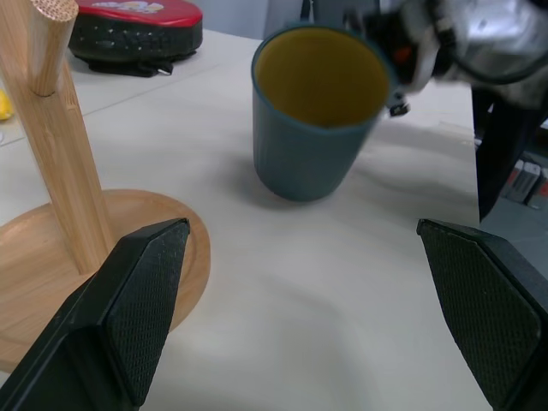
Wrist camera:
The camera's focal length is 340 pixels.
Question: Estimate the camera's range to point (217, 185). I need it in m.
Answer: 0.272 m.

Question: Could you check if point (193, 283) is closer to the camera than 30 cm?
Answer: Yes.

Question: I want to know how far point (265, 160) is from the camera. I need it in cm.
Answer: 24.8 cm.

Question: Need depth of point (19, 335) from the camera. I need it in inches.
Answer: 6.0 in.

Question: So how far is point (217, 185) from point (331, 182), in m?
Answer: 0.090 m.

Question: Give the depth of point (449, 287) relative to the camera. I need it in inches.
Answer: 3.4 in.

